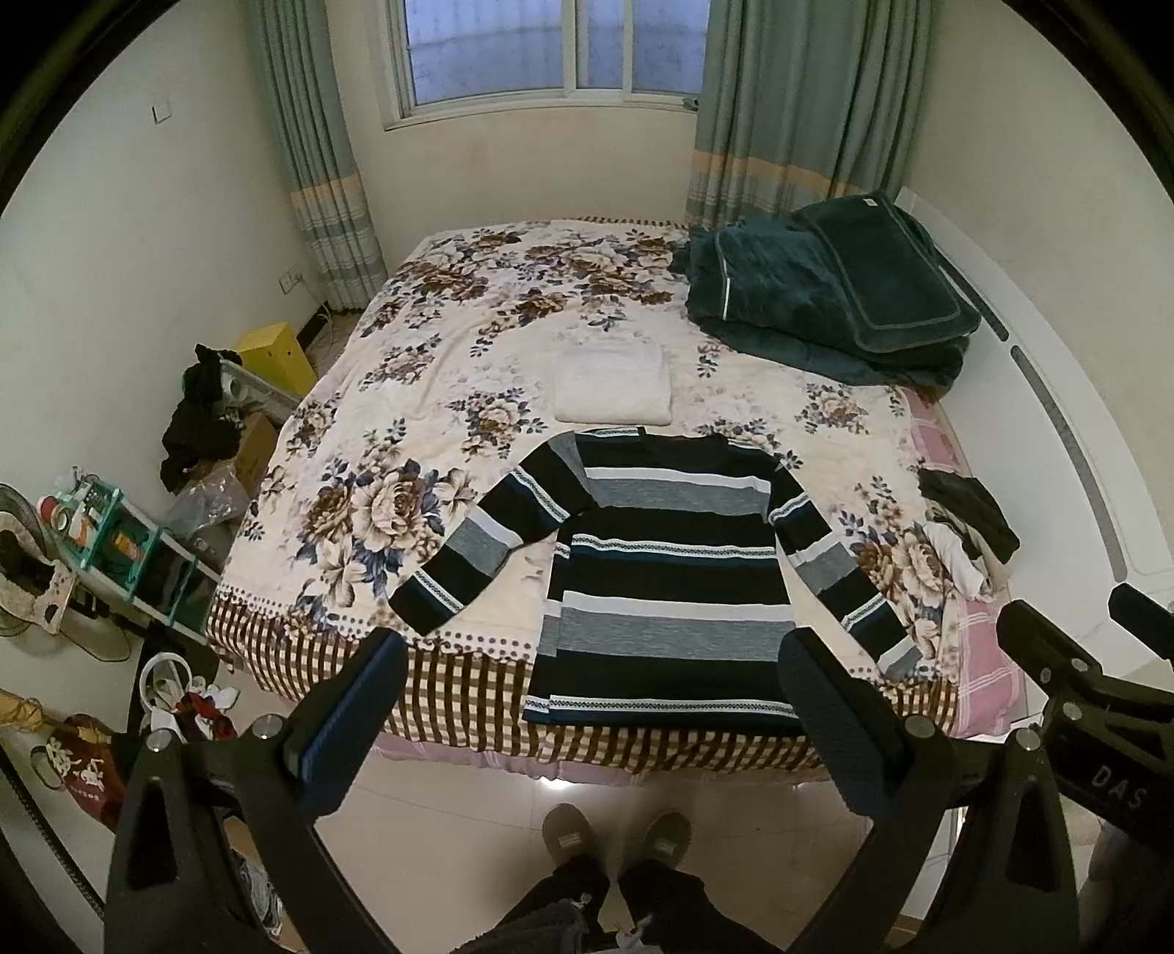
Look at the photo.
Q1. Any idea how wide the folded white garment is? Tell me briefly.
A1. My estimate is 25.3 cm.

Q2. how far away is the long-sleeved sweater from the camera in this shot
Tell me briefly.
A2. Roughly 74.9 cm from the viewpoint.

Q3. What depth would a depth sensor at the camera report for the bed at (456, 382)? Tell me briefly.
A3. The depth is 99.8 cm.

Q4. How much distance separates the camera from the folded white garment? Tell me briefly.
A4. Roughly 94.0 cm from the viewpoint.

